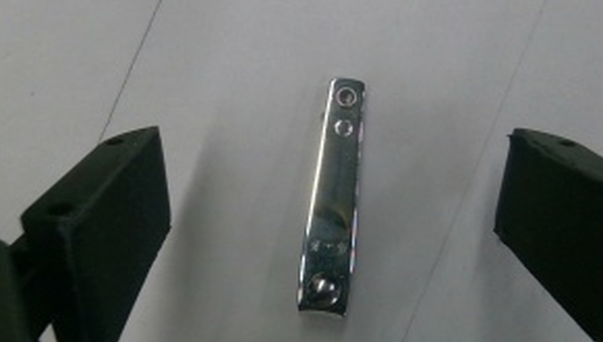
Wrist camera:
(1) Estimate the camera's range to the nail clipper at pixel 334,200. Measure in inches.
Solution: Roughly 4.2 in.
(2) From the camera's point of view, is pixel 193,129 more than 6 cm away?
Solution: Yes.
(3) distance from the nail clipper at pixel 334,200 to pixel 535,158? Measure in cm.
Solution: Roughly 4.3 cm.
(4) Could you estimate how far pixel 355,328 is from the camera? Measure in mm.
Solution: Roughly 111 mm.
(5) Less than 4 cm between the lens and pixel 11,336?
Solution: No.
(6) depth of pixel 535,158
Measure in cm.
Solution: Roughly 8.9 cm.
